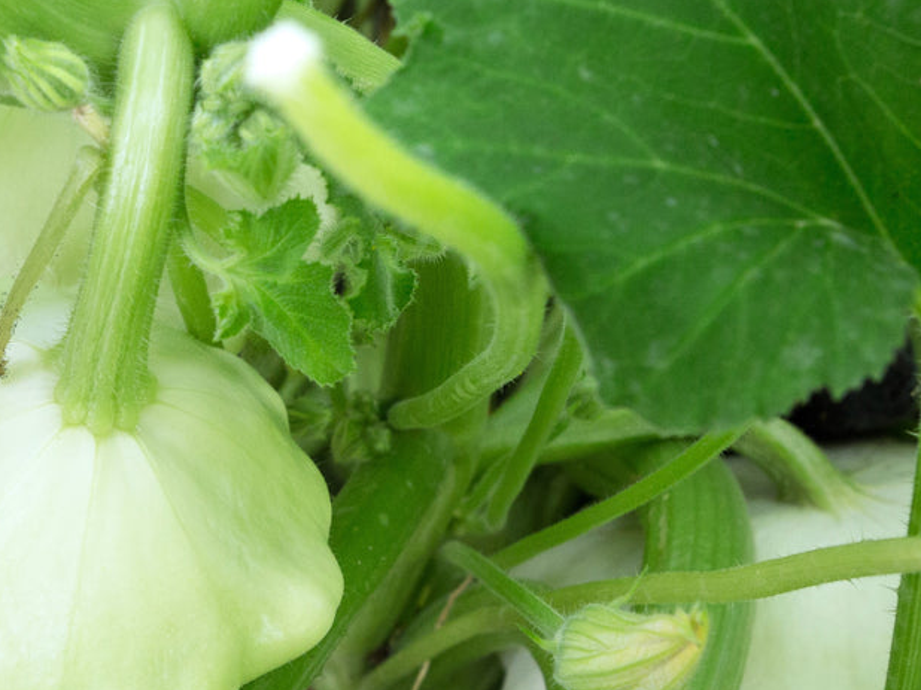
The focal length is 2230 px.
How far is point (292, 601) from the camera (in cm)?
38.9
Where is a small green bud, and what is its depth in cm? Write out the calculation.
Position in the image: (628, 657)
Endpoints: (553, 671), (708, 637)
Apparent span = √((708 − 553)² + (671 − 637)²) = 159 px
Physical span ≈ 2.7 cm
Distance = focal length × physical span / apparent span = 2230 × 2.7 / 159 = 37.9 cm
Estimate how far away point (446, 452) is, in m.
0.483
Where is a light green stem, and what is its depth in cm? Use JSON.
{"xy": [830, 561], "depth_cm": 37.8}
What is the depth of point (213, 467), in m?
0.390
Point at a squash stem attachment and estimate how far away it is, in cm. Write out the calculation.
Position in the image: (131, 228)
Endpoints: (97, 431), (170, 5)
Apparent span = √((170 − 97)² + (431 − 5)²) = 432 px
Physical span ≈ 7.0 cm
Distance = focal length × physical span / apparent span = 2230 × 7.0 / 432 = 36.1 cm
